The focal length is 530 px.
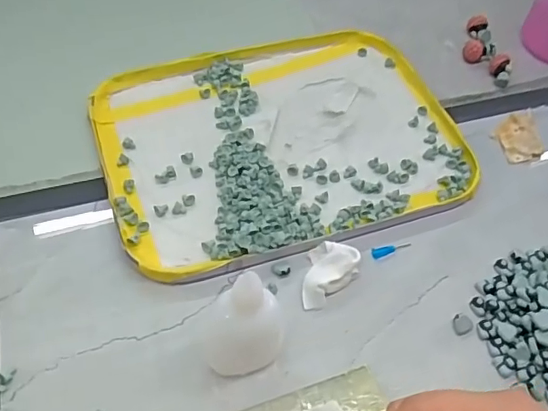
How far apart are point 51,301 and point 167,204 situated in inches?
3.86

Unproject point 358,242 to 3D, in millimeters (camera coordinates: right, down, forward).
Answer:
(58, 25, 366)

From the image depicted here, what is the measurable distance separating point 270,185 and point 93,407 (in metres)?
0.186

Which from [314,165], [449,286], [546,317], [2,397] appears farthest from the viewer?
[314,165]

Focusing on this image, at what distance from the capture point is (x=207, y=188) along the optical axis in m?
0.389

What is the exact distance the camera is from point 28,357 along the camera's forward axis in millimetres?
310

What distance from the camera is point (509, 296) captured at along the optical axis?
34.0 centimetres

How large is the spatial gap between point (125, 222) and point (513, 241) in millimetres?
275

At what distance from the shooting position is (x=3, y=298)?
331 millimetres

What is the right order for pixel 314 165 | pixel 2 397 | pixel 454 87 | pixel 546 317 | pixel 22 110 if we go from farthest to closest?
1. pixel 22 110
2. pixel 454 87
3. pixel 314 165
4. pixel 546 317
5. pixel 2 397

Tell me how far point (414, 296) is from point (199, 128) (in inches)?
8.24

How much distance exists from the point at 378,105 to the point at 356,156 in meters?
0.061

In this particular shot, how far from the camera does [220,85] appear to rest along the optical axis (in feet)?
1.482

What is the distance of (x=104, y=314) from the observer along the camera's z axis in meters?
0.328

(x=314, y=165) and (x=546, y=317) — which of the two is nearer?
(x=546, y=317)

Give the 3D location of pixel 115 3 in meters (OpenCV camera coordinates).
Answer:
(-0.186, -0.238, 0.624)

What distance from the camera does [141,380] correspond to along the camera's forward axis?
306 millimetres

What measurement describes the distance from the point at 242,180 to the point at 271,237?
2.26 inches

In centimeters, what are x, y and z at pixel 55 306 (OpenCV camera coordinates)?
(-13.5, 6.3, 33.0)

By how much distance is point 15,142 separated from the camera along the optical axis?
0.520m

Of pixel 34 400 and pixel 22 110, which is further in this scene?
pixel 22 110

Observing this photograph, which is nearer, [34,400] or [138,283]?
[34,400]

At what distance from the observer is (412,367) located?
1.045 ft
